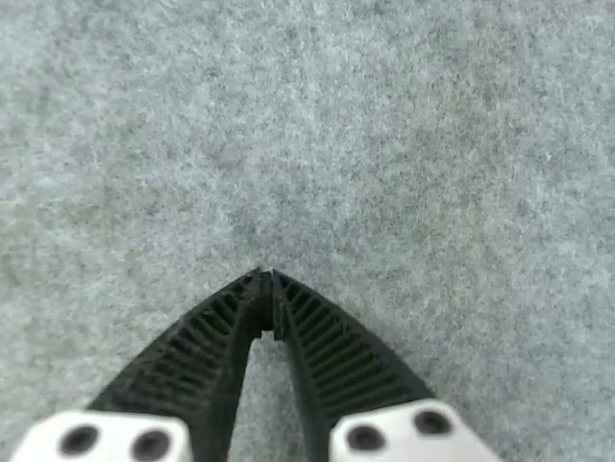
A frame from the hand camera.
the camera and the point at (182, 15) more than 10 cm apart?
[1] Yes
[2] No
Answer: 1
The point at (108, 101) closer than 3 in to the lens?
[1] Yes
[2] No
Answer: 2
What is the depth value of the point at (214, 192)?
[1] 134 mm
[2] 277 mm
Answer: 1
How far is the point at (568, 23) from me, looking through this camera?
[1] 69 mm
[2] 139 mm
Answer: 2
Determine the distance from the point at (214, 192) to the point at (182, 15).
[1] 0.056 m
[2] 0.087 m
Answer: 1
